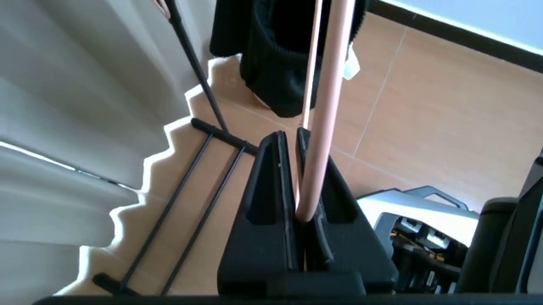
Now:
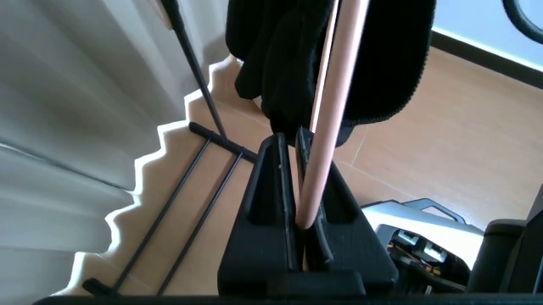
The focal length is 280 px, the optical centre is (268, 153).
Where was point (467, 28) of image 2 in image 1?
[467, 14]
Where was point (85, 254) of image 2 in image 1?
[90, 248]
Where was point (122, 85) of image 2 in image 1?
[123, 83]
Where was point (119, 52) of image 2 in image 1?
[118, 49]
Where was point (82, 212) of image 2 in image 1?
[89, 209]
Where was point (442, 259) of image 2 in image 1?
[445, 246]
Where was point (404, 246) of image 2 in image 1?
[407, 234]
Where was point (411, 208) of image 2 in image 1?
[414, 196]
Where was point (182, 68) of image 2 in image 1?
[182, 64]
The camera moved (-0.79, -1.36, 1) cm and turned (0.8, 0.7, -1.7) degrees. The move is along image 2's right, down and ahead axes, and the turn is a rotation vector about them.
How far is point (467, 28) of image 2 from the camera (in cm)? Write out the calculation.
Match in image 1: (467, 14)
Lens distortion: small
With the camera's turn undone = (467, 14) rotated by (-0.8, -0.7, 1.7) degrees = (465, 26)
Parallax in x = 465 - 467 = -2 px, too small to triangulate
Depth: about 137.1 cm
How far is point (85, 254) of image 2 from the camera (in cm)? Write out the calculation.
Match in image 1: (90, 248)
Lens distortion: small
With the camera's turn undone = (90, 248) rotated by (-0.8, -0.7, 1.7) degrees = (81, 248)
Parallax in y = 248 - 254 = -6 px, too small to triangulate
Depth: about 114.6 cm
